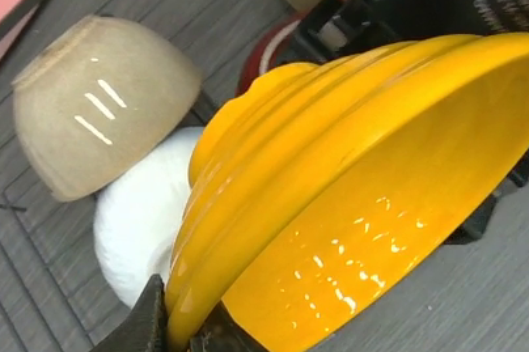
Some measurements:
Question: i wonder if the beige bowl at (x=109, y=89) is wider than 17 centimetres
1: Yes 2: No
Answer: 2

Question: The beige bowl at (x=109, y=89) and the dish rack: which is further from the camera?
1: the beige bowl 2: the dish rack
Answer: 2

